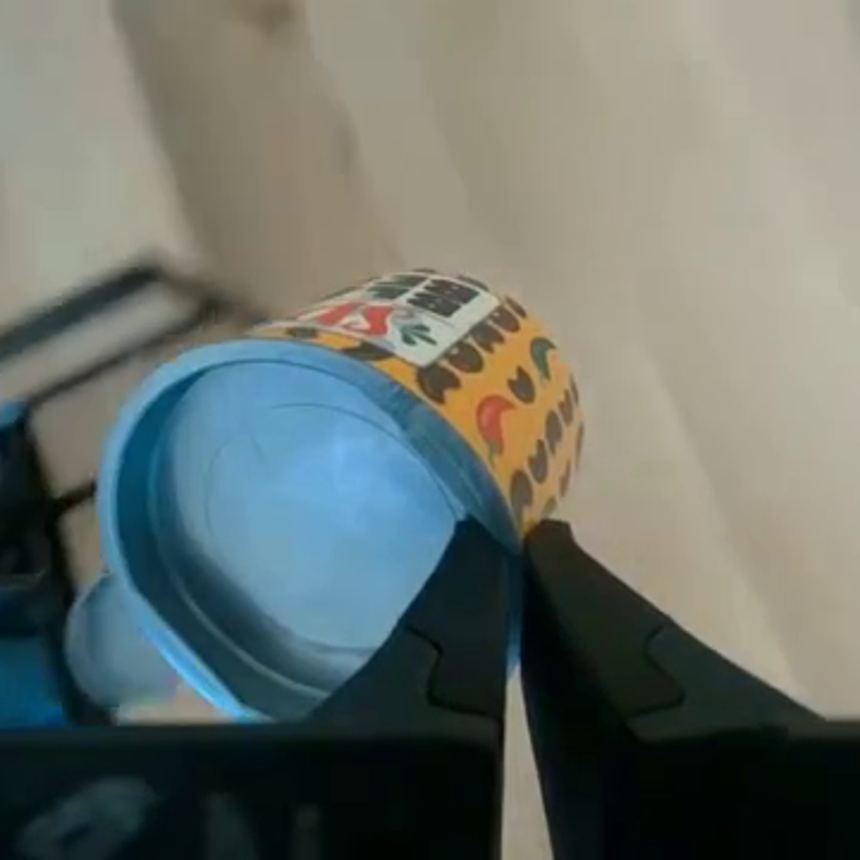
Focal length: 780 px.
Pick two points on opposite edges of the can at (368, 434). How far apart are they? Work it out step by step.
True size ≈ 8.2 cm
Edges: (134, 616), (527, 312)
Size in the image = √((527 − 134)² + (616 − 312)²) = 497 px
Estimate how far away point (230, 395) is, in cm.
11.2
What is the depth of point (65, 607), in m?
0.419
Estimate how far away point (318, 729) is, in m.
0.035
